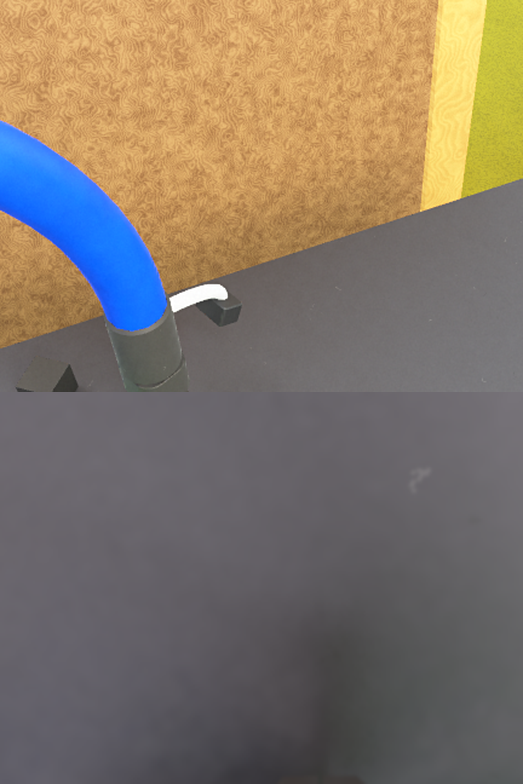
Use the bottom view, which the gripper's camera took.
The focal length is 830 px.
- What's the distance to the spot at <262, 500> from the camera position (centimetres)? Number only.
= 10.7
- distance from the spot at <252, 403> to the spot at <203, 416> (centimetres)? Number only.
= 0.6
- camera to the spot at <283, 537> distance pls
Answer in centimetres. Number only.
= 10.9
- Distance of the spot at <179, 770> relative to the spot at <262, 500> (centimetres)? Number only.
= 4.6
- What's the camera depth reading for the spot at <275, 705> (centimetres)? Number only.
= 12.1
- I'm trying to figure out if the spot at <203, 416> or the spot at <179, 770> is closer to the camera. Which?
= spot at <203, 416>
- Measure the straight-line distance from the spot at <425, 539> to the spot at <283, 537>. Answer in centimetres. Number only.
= 1.9
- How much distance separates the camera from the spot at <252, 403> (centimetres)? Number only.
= 10.1
